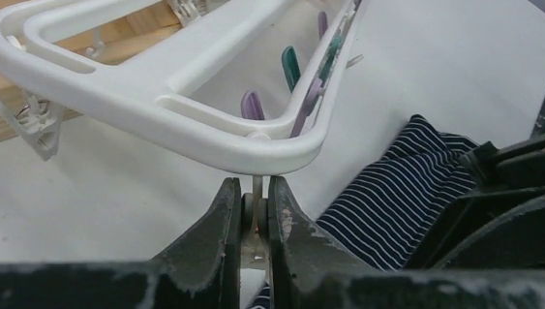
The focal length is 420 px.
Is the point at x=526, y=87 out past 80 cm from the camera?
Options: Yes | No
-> No
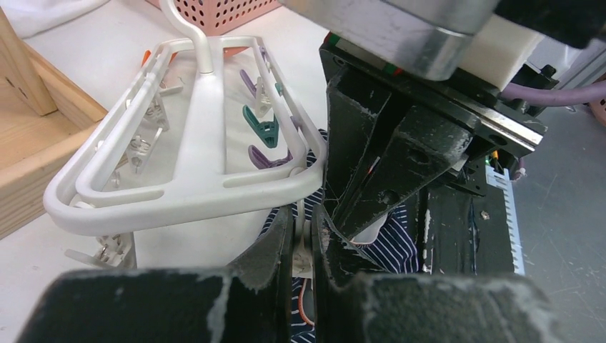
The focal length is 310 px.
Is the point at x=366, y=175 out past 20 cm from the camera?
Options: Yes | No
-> No
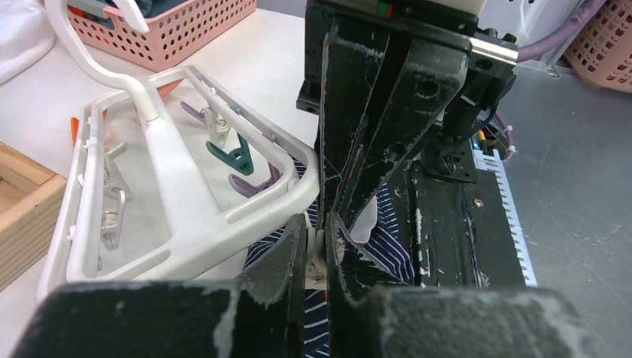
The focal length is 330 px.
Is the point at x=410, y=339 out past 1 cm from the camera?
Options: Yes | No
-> Yes
